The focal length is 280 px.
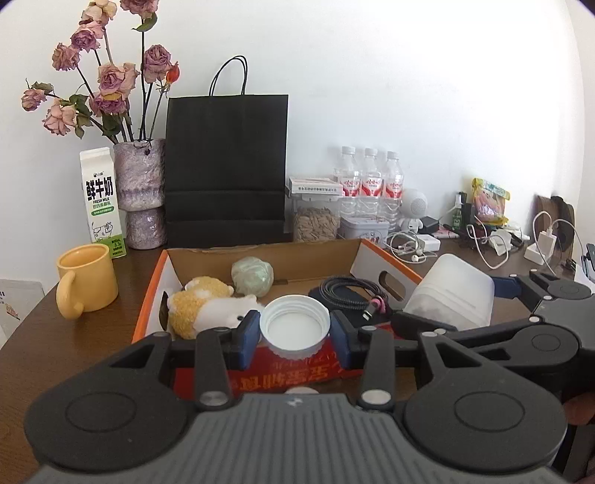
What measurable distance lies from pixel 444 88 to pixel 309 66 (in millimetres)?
409

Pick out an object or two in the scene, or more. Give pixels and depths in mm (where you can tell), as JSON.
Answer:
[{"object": "tabletop", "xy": [74, 335], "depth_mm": 273}, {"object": "plush toy", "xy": [202, 305], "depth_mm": 284}, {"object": "black paper bag", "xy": [227, 164], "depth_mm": 527}, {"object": "cardboard box", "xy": [376, 256], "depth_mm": 428}, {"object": "green ball", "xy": [252, 274], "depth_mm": 375}, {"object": "coiled black cable", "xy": [343, 292]}]

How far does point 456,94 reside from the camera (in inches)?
25.31

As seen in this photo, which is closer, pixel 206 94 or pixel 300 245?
pixel 300 245

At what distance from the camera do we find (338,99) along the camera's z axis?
24.04 inches

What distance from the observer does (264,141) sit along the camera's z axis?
0.519m

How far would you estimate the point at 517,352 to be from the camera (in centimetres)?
9.4

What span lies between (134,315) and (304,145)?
52.1 cm

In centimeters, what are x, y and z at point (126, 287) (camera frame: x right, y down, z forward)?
(-28.5, 6.5, 40.2)

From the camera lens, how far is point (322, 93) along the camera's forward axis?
1.966 ft

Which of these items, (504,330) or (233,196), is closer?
(504,330)

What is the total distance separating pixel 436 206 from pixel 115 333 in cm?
84.8

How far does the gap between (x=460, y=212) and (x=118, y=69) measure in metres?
0.924

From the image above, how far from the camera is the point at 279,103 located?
49.2 centimetres

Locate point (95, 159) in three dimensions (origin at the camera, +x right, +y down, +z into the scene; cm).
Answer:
(-39.8, -17.6, 42.6)

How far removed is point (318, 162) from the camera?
2.171 ft

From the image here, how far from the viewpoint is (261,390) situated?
234mm

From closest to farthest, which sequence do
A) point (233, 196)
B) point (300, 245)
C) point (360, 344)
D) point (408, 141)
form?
1. point (360, 344)
2. point (300, 245)
3. point (233, 196)
4. point (408, 141)
